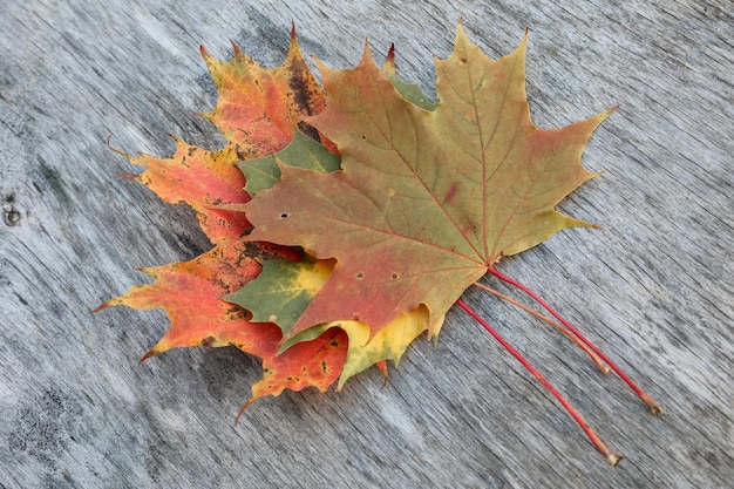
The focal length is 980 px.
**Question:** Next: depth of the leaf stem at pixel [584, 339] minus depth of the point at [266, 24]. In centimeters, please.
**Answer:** -6.7 cm

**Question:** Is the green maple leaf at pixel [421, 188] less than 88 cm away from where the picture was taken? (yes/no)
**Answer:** yes

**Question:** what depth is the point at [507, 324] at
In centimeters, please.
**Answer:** 39.6 cm

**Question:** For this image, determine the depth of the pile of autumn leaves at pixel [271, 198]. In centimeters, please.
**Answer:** 36.4 cm

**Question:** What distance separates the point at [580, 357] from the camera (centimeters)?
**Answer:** 38.9 cm

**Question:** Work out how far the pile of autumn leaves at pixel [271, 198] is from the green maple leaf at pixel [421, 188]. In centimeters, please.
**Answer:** 5.7 cm

